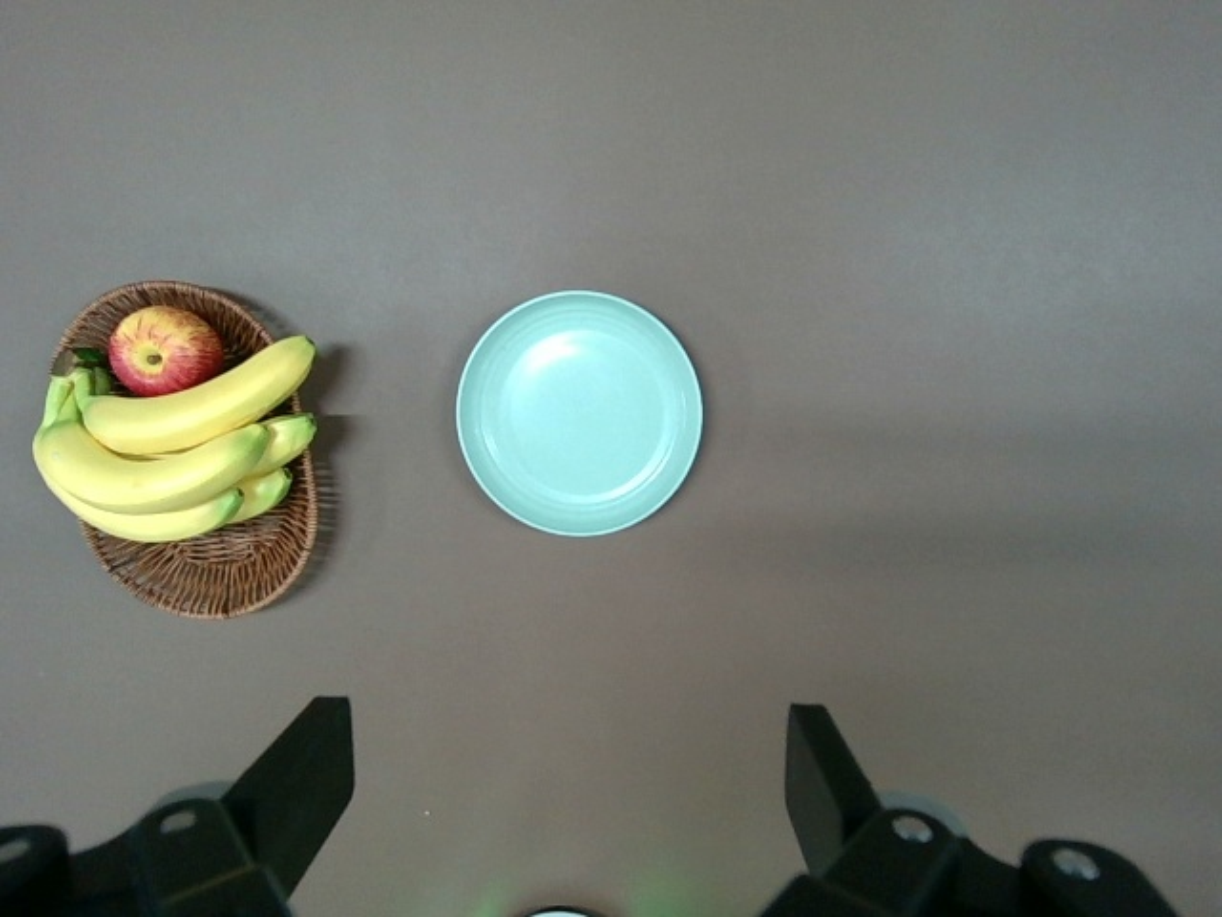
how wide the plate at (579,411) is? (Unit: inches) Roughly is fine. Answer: Something like 8 in.
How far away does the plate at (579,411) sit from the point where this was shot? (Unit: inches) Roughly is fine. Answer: Around 24 in.
